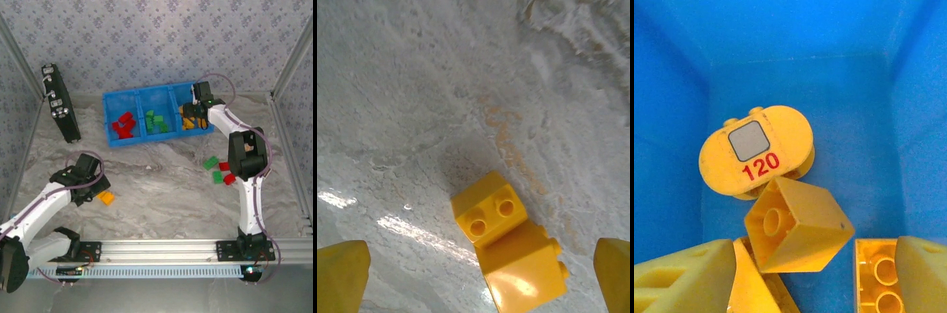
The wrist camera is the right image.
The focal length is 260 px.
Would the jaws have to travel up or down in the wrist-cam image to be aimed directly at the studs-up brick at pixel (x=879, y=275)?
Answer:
Go down to aim at the studs-up brick at pixel (x=879, y=275).
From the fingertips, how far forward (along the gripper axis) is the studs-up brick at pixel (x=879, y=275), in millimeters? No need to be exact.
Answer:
Estimated 22mm.
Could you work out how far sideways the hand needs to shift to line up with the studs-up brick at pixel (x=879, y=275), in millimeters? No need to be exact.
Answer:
Looks like 32mm right.
